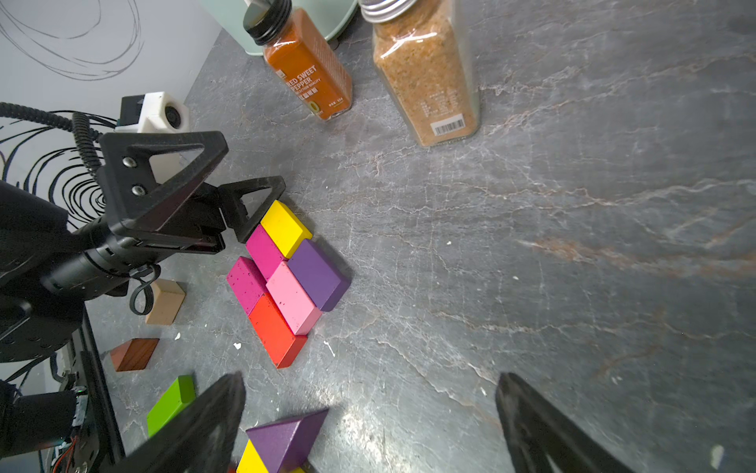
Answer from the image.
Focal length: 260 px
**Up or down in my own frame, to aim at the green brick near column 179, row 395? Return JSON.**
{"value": "down"}

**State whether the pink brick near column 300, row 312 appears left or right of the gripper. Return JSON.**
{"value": "left"}

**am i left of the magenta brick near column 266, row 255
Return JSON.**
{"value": false}

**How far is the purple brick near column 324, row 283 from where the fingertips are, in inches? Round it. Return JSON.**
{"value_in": 5}

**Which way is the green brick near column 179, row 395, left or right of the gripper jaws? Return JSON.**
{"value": "left"}

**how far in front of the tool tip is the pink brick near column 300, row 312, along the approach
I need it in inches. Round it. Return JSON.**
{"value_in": 4}

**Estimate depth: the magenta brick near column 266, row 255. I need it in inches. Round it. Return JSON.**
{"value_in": 10}

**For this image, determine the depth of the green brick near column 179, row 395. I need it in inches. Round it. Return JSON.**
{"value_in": 11}

